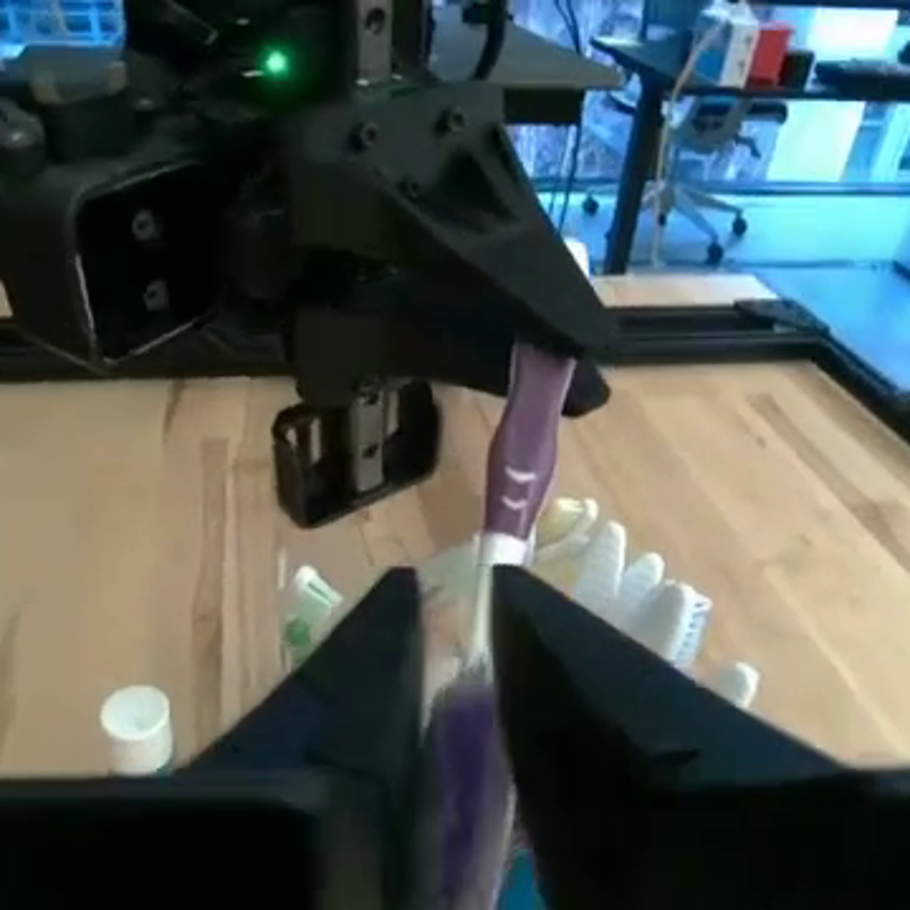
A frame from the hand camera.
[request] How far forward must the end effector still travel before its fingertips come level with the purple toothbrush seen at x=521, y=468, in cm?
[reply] 4.9
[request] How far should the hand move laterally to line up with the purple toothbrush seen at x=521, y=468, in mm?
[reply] right: 15
